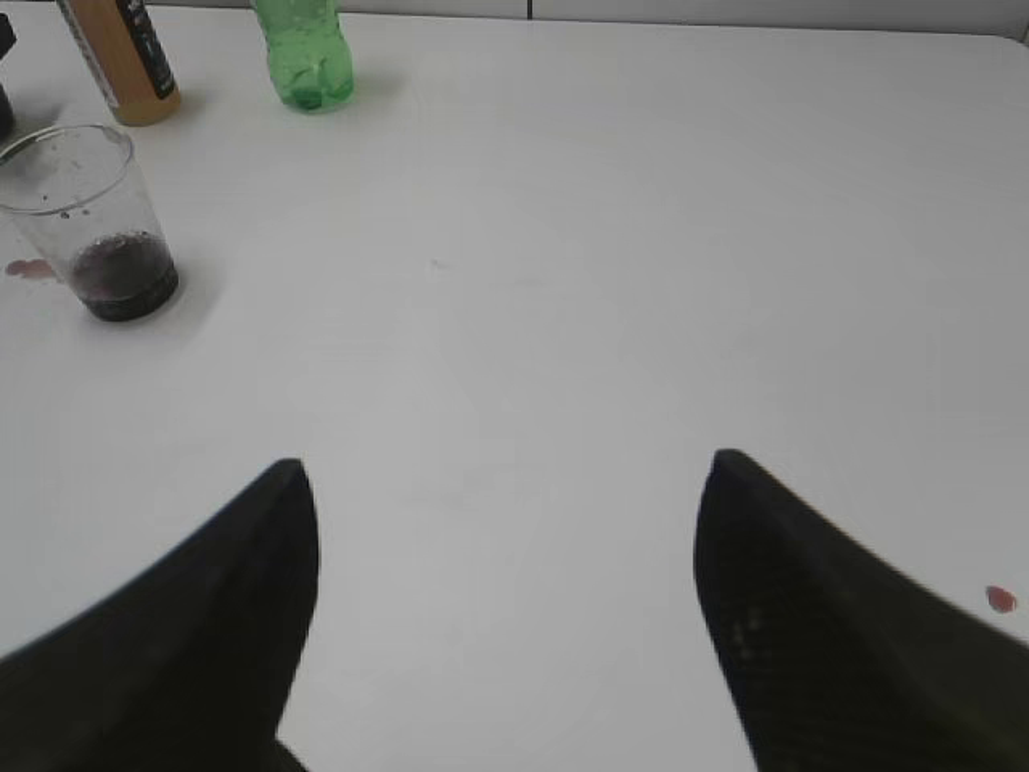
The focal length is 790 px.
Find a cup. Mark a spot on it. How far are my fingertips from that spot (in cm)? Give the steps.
Where the fingertips would meet: at (510, 522), depth ≈ 12.1 cm
Cup: at (84, 216), depth ≈ 39.2 cm
Ahead = object depth − fingertip depth = 39.2 − 12.1 = 27.1 cm
Right of the fingertips ≈ -21.2 cm
Down from the fingertips ≈ -9.5 cm
Distance = √(ahead² + right² + down²) = √(27.1² + (-21.2)² + (-9.5)²) = 35.7 cm
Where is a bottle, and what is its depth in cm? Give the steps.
Pixel: (113, 31)
Opposite edges: (91, 69), (156, 38)
Span in the image = √((156 − 91)² + (69 − 38)²) = 72 px
Physical span ≈ 5.0 cm
Depth = focal length × physical span ÷ span in the image = 790 × 5.0 ÷ 72 = 54.9 cm
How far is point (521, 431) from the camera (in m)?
0.40
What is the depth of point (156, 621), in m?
0.08
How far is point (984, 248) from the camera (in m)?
0.47
